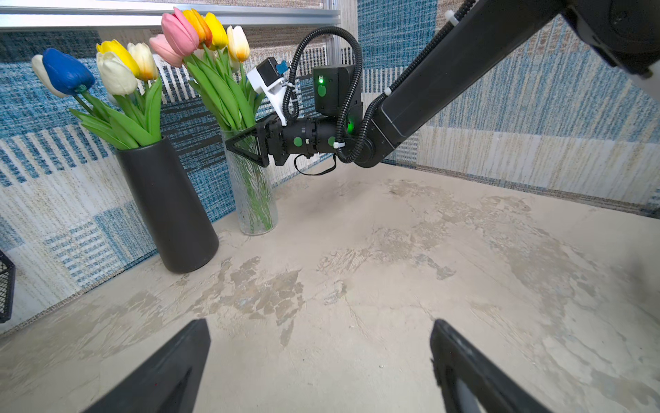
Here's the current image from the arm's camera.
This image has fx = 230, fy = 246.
Suppose a hand passes sideways just in front of the lens, blocking the blue tulip at 72,78 earlier than the yellow tulip at 211,20. From which side, left or right, did it enter?
left

If the black vase were slid sideways to the farther side edge of the photo, which edge would it reach, left or right?
right

Scrolling through this picture from its lower end, which of the blue tulip at 72,78 or the black vase do you come across first?
the black vase

If a person described the blue tulip at 72,78 as being to the left of the pink tulip at 179,32 here, did they make an error?
no

Cropping slivers off the image's upper edge, which object is lost sooner, the blue tulip at 72,78 or the black vase?
the blue tulip

